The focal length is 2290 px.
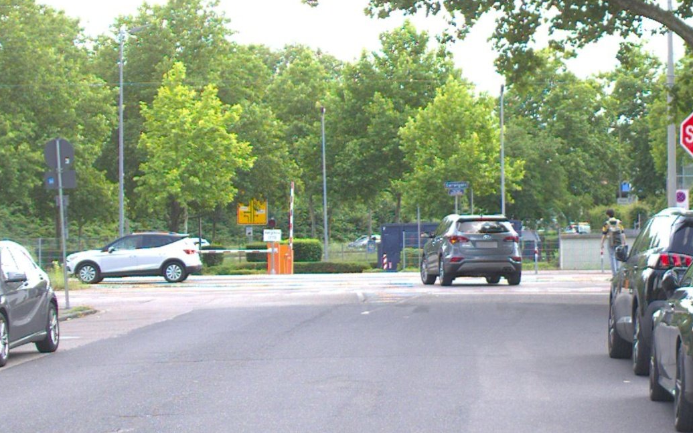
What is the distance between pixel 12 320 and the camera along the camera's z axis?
83.8ft

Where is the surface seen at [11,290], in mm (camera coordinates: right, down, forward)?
(-3771, 825, 25905)

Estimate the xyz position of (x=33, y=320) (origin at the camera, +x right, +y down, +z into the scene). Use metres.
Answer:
(-3.53, 1.16, 25.93)

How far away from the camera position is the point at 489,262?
53.3m

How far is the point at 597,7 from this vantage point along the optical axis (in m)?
46.2

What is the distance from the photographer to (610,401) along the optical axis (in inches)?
753

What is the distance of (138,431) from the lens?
1662cm

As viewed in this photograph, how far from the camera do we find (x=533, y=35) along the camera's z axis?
162 feet

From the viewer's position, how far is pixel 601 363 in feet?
79.1

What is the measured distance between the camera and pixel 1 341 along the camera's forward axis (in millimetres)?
25374

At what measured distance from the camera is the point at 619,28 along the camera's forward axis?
47981mm
